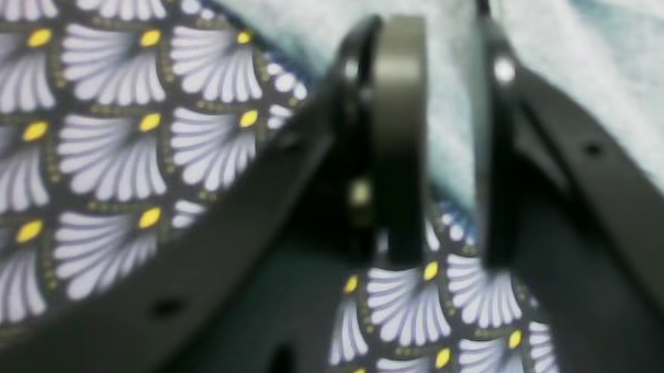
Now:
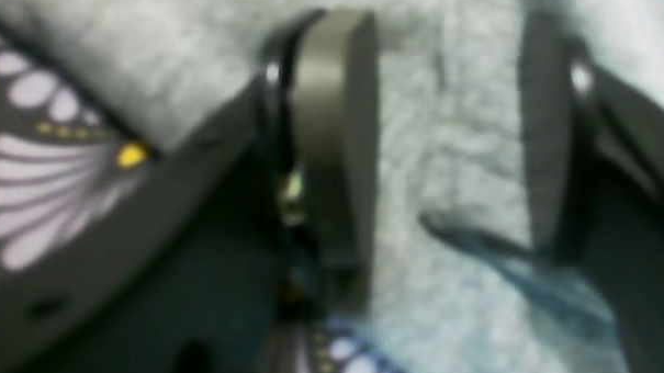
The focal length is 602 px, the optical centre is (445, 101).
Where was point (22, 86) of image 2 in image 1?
[282, 81]
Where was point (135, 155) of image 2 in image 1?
hidden
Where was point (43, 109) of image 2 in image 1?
[293, 93]
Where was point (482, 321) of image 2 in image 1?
hidden
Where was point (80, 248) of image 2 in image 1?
on the gripper
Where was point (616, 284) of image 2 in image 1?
on the gripper
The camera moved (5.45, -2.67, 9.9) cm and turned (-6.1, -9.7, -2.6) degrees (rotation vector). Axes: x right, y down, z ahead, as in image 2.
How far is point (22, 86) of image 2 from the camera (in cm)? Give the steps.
In image 1: (282, 81)
Lens distortion: small
With the camera's turn undone = (282, 81) rotated by (6.1, 9.7, 2.6) degrees = (389, 13)
Disparity in x = 389 − 22 = 367 px
Pixels from centre = 389 − 445 = -56 px
Depth = (focal length × move right − pixels from centre × move ahead) / disparity = (602 × 5.45 − (-56) × 9.9) / 367 = (3280.9 − (-554.4)) / 367 = 3835.3 / 367 = 10.5 cm
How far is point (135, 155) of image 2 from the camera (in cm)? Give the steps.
In image 1: hidden, so can't triangulate
Depth by eye ≈ 10.7 cm
